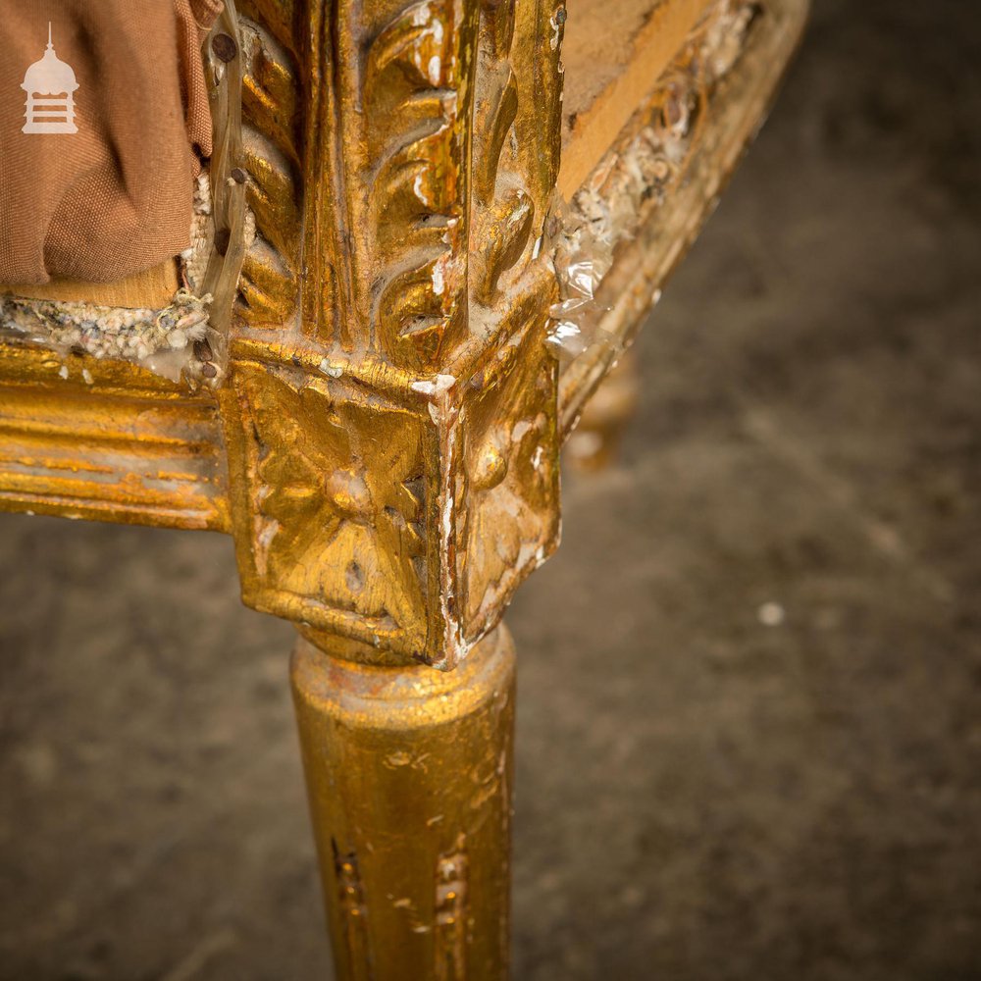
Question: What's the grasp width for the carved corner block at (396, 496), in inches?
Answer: 2.5in

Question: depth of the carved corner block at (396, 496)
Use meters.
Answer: 0.438m

